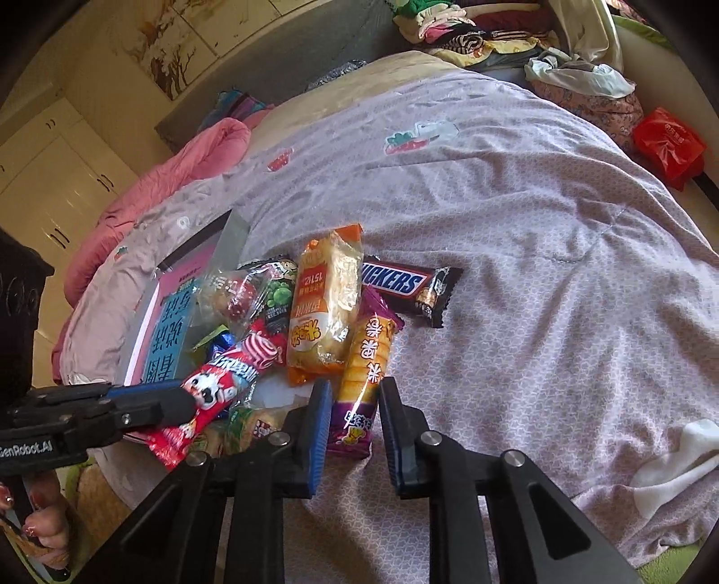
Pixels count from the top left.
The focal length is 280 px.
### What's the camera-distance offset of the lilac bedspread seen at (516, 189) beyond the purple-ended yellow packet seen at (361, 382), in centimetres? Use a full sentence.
In this image, the lilac bedspread seen at (516, 189) is behind the purple-ended yellow packet seen at (361, 382) by roughly 4.6 cm.

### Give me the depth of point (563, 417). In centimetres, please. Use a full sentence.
From the lens, point (563, 417) is about 9.6 cm away.

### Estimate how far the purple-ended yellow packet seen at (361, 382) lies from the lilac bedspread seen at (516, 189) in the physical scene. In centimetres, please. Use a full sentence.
Measured point to point, the lilac bedspread seen at (516, 189) and the purple-ended yellow packet seen at (361, 382) are 18.0 cm apart.

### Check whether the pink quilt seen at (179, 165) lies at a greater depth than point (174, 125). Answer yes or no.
no

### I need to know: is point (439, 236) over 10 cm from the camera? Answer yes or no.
yes

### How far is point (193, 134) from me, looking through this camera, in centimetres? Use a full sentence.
Point (193, 134) has a depth from the camera of 164.0 cm.

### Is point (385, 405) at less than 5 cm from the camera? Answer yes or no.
no

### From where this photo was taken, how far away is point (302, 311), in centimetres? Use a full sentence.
The scene depth at point (302, 311) is 16.8 cm.

